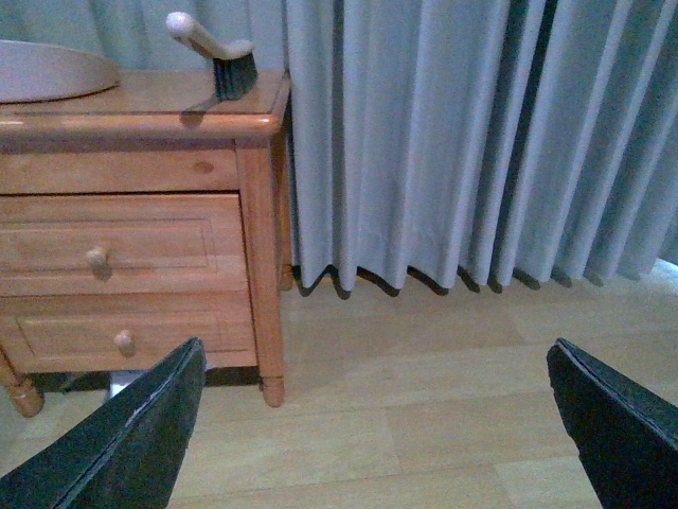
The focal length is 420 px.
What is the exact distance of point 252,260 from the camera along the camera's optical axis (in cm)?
57.3

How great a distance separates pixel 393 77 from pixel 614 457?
0.800 metres

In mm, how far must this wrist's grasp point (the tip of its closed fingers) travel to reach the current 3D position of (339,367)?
781

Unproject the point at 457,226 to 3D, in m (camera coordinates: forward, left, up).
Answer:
(0.909, -0.254, 0.071)

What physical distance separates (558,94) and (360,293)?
24.03 inches

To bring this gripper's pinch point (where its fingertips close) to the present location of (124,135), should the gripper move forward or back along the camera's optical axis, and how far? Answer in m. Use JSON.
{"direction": "forward", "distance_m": 0.373}

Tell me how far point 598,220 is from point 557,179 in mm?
159

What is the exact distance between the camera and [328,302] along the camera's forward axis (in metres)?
1.044

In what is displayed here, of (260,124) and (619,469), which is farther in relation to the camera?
(260,124)

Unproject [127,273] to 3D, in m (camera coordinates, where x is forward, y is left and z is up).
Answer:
(0.570, 0.287, -0.018)

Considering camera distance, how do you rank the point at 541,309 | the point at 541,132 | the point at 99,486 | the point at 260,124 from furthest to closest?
the point at 541,309 → the point at 541,132 → the point at 260,124 → the point at 99,486

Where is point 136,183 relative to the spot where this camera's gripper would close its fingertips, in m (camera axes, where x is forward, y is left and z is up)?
(0.411, 0.255, 0.115)

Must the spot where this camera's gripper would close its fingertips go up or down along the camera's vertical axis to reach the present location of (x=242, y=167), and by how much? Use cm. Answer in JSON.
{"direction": "up", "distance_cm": 13.4}

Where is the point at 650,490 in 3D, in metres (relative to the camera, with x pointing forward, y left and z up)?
(0.072, -0.054, -0.040)

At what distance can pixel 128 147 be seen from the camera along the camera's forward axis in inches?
19.37

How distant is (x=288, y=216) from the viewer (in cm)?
92.0

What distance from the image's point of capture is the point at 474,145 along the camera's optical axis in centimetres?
82.5

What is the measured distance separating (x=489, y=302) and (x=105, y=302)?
33.13 inches

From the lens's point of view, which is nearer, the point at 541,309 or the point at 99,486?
the point at 99,486

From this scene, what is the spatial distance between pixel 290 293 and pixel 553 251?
62.9 centimetres

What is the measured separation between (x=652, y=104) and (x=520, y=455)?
2.354 feet

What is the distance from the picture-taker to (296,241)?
0.978m

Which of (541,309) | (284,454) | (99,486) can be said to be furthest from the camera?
(541,309)

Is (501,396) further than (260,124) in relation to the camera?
Yes

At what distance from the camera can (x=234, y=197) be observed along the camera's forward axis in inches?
21.17

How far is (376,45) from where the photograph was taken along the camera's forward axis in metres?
0.747

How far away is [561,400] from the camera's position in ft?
0.313
